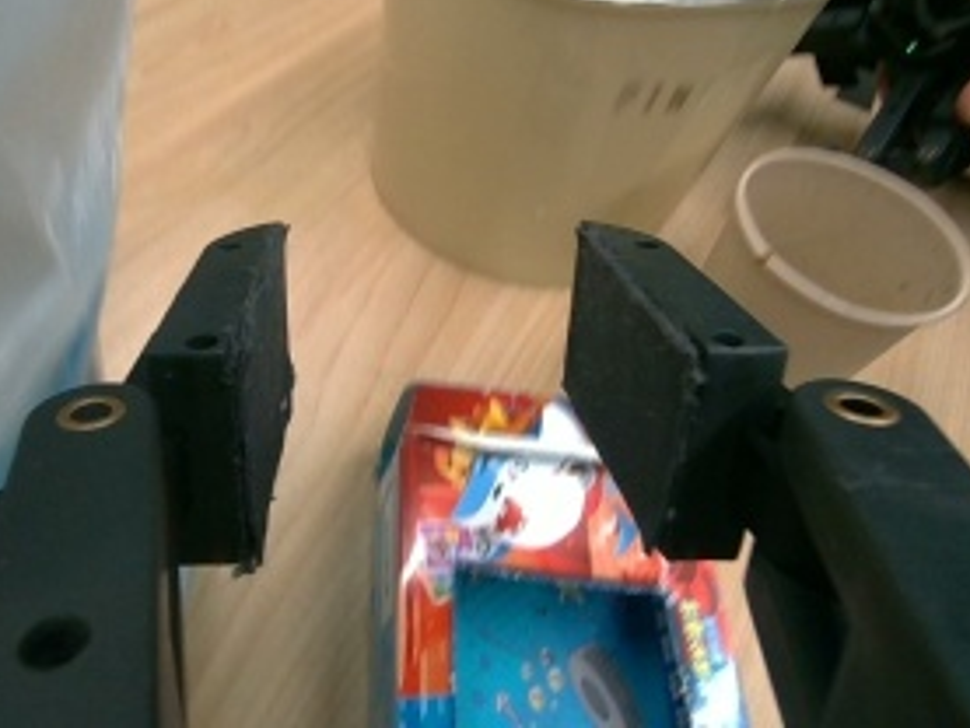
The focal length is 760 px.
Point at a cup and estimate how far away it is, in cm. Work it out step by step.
Pixel: (842, 264)
Endpoints: (764, 159), (898, 339)
Size in pixels = √((898 − 764)² + (339 − 159)²) = 224 px
Physical size ≈ 7.2 cm
Depth = focal length × physical size ÷ size in pixels = 760 × 7.2 ÷ 224 = 24.4 cm
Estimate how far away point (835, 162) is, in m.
0.257
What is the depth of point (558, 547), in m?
0.202
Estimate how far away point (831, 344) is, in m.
0.224
